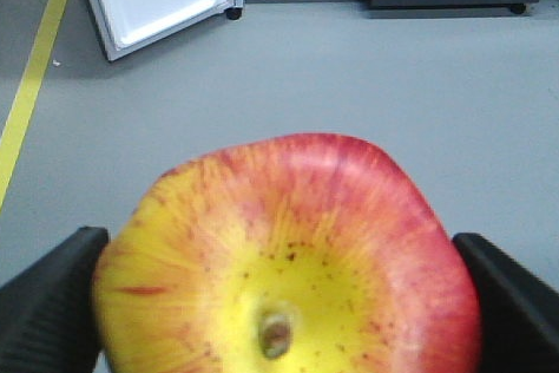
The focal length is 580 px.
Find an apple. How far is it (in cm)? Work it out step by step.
Position in the image: (282, 286)
Opposite edges: (93, 280), (471, 280)
Size in pixels = 471 - 93 = 378 px
Real size ≈ 6.6 cm
Depth = focal length * real size / size in pixels = 580 * 6.6 / 378 = 10.1 cm
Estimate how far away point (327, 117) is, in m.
1.43
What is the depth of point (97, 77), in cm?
151.9
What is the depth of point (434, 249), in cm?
10.3
